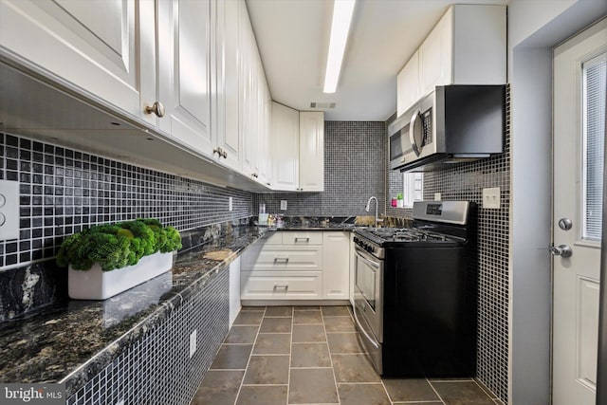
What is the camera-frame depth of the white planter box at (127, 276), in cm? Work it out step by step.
Edges: (67, 286), (171, 270)
True size parallel to the image plane ≈ 26.5 cm
Size in the image = √((171 - 67)² + (286 - 270)²) = 105 px
Focal length ≈ 280 px
Depth = focal length × true size / size in the image = 280 × 26.5 / 105 = 70.7 cm
